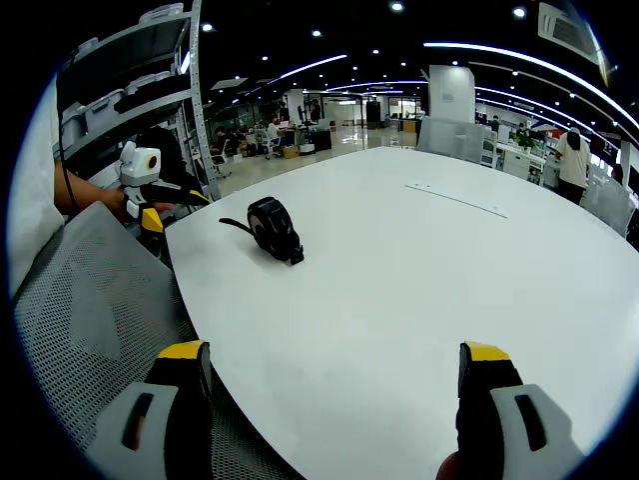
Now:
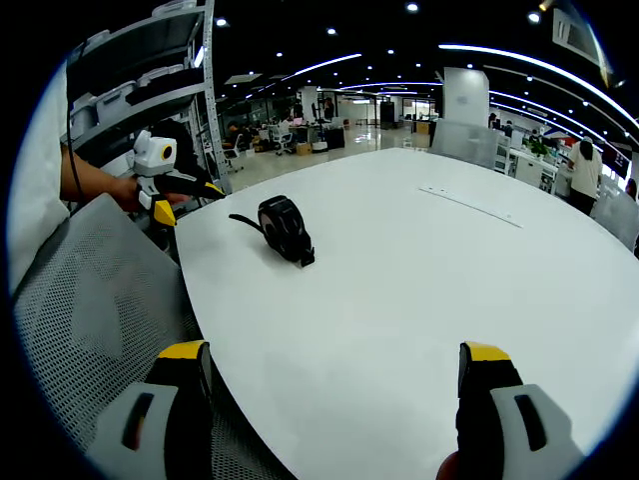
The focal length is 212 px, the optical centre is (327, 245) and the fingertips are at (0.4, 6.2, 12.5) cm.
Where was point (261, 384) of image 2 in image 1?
[260, 384]
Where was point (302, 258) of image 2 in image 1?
[292, 257]
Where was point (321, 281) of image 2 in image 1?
[314, 280]
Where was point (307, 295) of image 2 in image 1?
[299, 293]
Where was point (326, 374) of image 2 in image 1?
[324, 374]
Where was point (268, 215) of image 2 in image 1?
[257, 216]
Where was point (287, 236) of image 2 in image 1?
[275, 235]
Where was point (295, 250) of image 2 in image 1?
[284, 249]
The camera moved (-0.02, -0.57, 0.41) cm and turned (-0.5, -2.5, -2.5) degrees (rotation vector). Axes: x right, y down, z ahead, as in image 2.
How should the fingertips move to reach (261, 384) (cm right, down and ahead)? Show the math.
Match in image 1: (260, 384)
Lens distortion: too large to triangulate
Depth ≈ 16.3 cm
Right of the camera ≈ -6.4 cm
Down from the camera ≈ 13.2 cm
From the fingertips = (right, down, depth) − fingertips = (-6.4, 13.2, 16.3) − (0.4, 6.2, 12.5) = (-6.8, 7.0, 3.8) cm
Would closing now pinch that exact spot? no
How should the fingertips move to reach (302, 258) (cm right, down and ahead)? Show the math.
Match in image 1: (292, 257)
Lens distortion: small
Corrected for the turn = (292, 257) rotated by (0.5, 2.5, 2.5) degrees = (301, 254)
Parallax in y = 254 − 258 = -4 px, too small to triangulate
Depth ≈ 30.2 cm
Right of the camera = (x − centre x) × depth / focal length = (302 − 327) × 30.2 / 212 = -3.6 cm
Down from the camera = (y − centre y) × depth / focal length = (258 − 245) × 30.2 / 212 = 1.9 cm
From the fingertips = (right, down, depth) − fingertips = (-3.6, 1.9, 30.2) − (0.4, 6.2, 12.5) = (-4.0, -4.3, 17.7) cm
Would closing now pinch that exact spot? no
